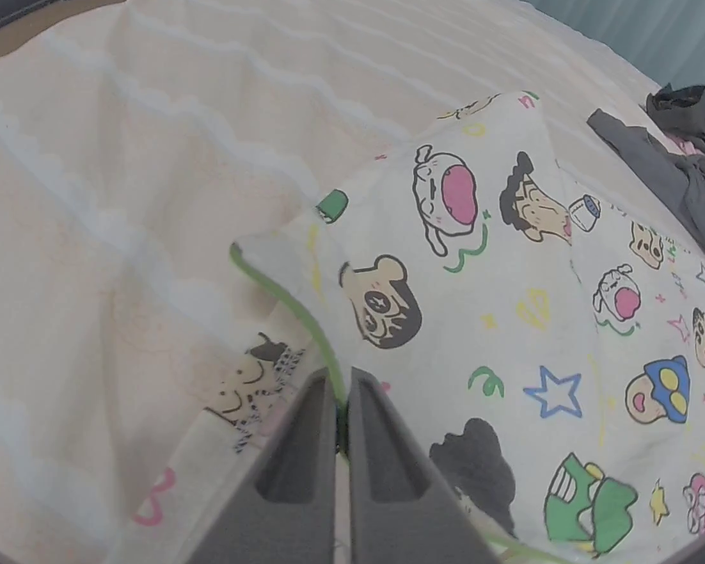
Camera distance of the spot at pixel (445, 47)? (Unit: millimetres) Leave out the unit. 297
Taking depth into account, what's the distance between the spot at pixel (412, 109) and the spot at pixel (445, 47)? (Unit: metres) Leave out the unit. 0.168
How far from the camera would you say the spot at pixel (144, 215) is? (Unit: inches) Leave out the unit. 4.8
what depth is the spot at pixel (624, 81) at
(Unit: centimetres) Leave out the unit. 50.9
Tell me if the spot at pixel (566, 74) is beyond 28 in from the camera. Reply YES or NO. NO
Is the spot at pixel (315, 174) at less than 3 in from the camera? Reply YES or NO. NO
